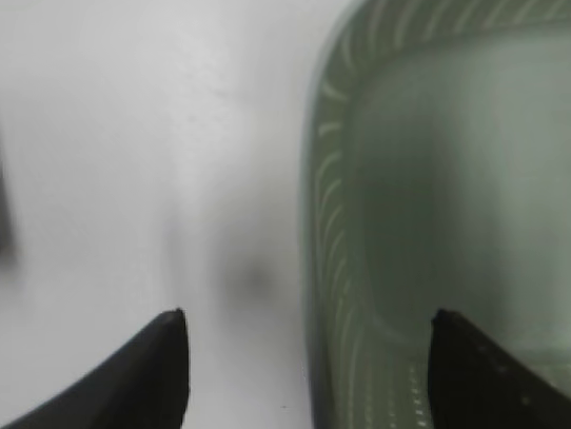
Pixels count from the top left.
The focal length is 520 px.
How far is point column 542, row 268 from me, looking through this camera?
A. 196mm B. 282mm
A.
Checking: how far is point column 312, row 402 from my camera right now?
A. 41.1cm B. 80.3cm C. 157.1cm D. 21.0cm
D.
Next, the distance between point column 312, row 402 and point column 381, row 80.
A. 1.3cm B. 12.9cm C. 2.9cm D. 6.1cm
B.
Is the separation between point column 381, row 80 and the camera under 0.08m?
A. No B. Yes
A.
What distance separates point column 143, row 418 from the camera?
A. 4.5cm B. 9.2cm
B.
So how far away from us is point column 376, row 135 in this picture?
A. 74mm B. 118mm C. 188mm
C.
